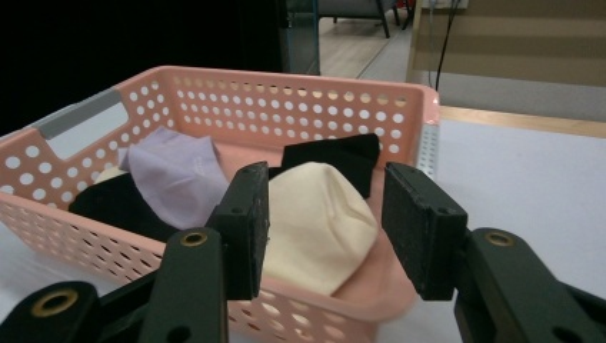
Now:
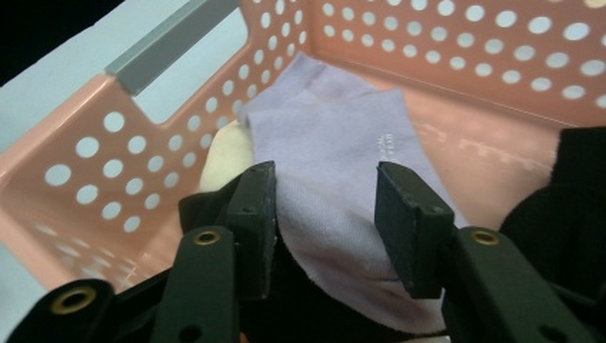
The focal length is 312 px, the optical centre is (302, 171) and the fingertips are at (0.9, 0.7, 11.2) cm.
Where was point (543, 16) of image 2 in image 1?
[289, 101]
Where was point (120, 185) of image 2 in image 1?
[30, 190]
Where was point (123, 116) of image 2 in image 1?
[39, 149]
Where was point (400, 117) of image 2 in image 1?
[208, 149]
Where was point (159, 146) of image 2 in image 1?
[60, 172]
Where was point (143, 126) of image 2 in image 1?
[51, 157]
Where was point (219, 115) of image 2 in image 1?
[105, 161]
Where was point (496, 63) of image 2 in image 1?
[271, 126]
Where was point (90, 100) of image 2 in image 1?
[19, 137]
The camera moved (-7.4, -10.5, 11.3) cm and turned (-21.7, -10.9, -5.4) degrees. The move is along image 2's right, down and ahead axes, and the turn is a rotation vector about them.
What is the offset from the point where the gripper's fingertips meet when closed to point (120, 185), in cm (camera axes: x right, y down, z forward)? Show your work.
Same point in image 1: (30, 190)
Lens distortion: small
Without the rotation = (30, 190) rotated by (21.7, 10.9, 5.4) degrees = (113, 52)
Shift in y = 52 − 185 = -133 px
Pixels from centre = 52 − 171 = -119 px
Depth = (focal length × move down − pixels from centre × move ahead) ÷ shift = (312 × (-10.5) − (-119) × 11.3) ÷ (-133) = (-3276 − (-1344.7)) ÷ (-133) = -1931.3 ÷ (-133) = 14.5 cm
Right of the camera = (x − centre x) × depth ÷ focal length = (120 − 302) × 14.5 ÷ 312 = -8.5 cm
Down from the camera = (y − centre y) × depth ÷ focal length = (185 − 171) × 14.5 ÷ 312 = 0.7 cm
From the fingertips = (right, down, depth) − fingertips = (-8.5, 0.7, 14.5) − (0.9, 0.7, 11.2) = (-9.4, 0.0, 3.3) cm
Would the fingertips close on that exact spot? no
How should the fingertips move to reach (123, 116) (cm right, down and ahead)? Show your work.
Same point in image 1: (39, 149)
Lens distortion: small
Without the rotation = (39, 149) rotated by (21.7, 10.9, 5.4) degrees = (114, 10)
Shift in y = 10 − 116 = -106 px
Pixels from centre = 10 − 171 = -161 px
Depth = (focal length × move down − pixels from centre × move ahead) ÷ shift = (312 × (-10.5) − (-161) × 11.3) ÷ (-106) = (-3276 − (-1819.3)) ÷ (-106) = -1456.7 ÷ (-106) = 13.7 cm
Right of the camera = (x − centre x) × depth ÷ focal length = (123 − 302) × 13.7 ÷ 312 = -7.9 cm
Down from the camera = (y − centre y) × depth ÷ focal length = (116 − 171) × 13.7 ÷ 312 = -2.4 cm
From the fingertips = (right, down, depth) − fingertips = (-7.9, -2.4, 13.7) − (0.9, 0.7, 11.2) = (-8.8, -3.1, 2.5) cm
Would the fingertips close on that exact spot? no
